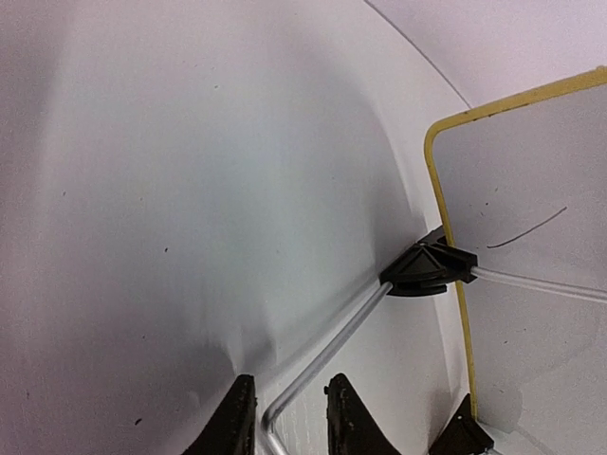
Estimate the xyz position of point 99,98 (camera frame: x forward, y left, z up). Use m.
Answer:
(0.083, 0.061, 0.039)

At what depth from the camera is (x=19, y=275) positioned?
62mm

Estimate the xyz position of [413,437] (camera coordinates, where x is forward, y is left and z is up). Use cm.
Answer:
(16.7, -7.6, -14.0)

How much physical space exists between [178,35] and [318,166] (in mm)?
84

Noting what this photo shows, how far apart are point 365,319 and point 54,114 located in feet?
0.50

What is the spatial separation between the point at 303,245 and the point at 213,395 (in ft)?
0.22

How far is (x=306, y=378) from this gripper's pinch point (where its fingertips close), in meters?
0.02

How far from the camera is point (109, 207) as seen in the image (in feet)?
0.27

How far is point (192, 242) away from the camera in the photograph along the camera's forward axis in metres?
0.10

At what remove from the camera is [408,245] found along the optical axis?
192mm

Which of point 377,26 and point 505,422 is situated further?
point 377,26

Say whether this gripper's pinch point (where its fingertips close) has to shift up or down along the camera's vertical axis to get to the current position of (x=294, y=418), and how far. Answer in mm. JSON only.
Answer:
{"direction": "down", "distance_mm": 26}

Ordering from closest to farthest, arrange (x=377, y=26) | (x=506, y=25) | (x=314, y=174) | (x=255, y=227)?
(x=255, y=227), (x=314, y=174), (x=377, y=26), (x=506, y=25)

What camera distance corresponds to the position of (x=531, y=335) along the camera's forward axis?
0.13 meters

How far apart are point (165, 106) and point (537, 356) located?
20.4 cm

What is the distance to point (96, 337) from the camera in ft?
0.24

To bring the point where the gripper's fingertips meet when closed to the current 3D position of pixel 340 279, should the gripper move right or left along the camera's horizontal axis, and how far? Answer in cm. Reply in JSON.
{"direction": "right", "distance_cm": 2.0}

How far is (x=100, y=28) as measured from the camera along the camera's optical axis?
0.08m

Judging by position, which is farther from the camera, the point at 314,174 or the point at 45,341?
the point at 314,174

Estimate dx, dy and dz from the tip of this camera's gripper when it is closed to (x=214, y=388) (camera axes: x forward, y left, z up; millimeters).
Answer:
(1, 27, -3)

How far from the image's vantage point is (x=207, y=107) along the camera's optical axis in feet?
0.36

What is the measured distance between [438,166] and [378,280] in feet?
0.22

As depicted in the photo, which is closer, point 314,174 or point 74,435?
point 74,435

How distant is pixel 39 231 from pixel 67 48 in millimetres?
59

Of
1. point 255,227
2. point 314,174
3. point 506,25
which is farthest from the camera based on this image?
point 506,25

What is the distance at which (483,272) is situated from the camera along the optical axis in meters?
0.14

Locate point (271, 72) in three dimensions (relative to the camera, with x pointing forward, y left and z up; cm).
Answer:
(13.7, 1.1, 6.8)
